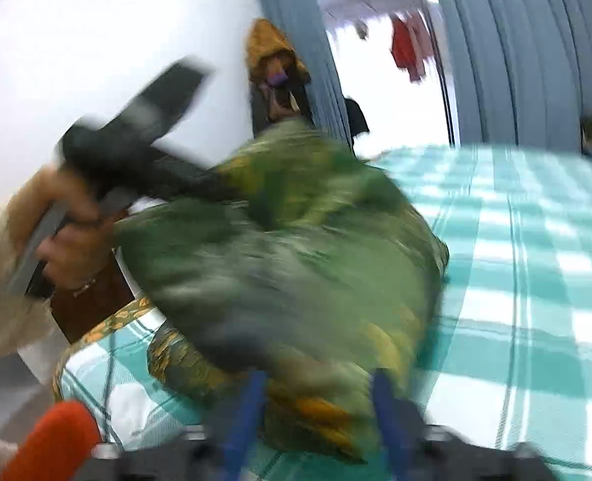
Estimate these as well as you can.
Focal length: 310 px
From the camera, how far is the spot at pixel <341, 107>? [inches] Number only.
105.2

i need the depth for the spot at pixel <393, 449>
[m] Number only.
0.073

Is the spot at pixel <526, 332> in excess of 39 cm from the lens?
no

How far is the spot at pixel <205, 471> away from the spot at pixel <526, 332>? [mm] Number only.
337

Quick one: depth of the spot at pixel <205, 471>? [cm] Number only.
6.4

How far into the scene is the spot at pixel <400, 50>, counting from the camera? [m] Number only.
2.545

